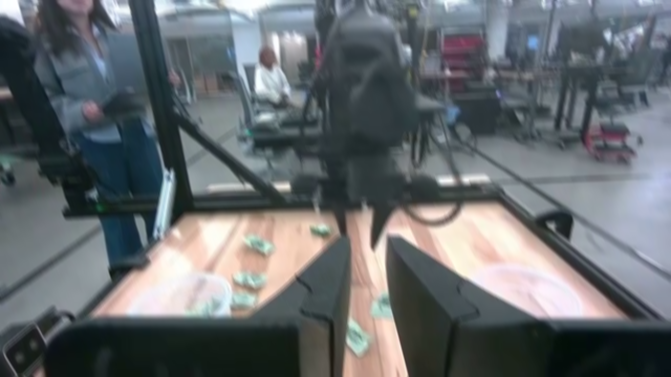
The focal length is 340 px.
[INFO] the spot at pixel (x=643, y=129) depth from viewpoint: 4.71 m.
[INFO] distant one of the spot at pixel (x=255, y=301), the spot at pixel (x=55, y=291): The spot at pixel (x=55, y=291).
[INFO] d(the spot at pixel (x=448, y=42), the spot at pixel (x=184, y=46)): 3.07 m.
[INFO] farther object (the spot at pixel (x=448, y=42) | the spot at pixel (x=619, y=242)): The spot at pixel (x=448, y=42).
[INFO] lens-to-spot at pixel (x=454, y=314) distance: 0.06 m.
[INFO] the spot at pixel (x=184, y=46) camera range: 3.86 m.
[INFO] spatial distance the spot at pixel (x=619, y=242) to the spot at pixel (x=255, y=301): 2.76 m.
